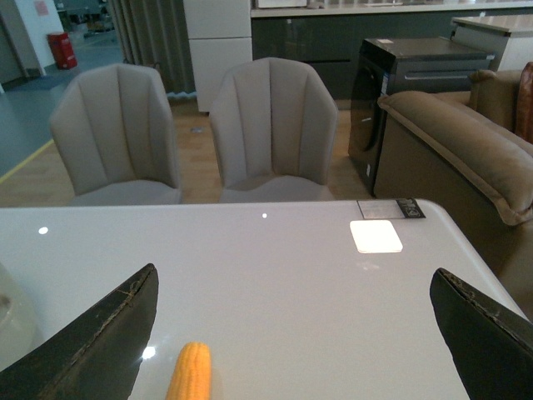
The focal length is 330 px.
<question>Quick one: gripper-relative move to the corn, all three components? Use a full sentence.</question>
<answer>Measured from the fingertips in the gripper frame, the corn lies 92 millimeters left, 284 millimeters down and 147 millimeters forward.</answer>
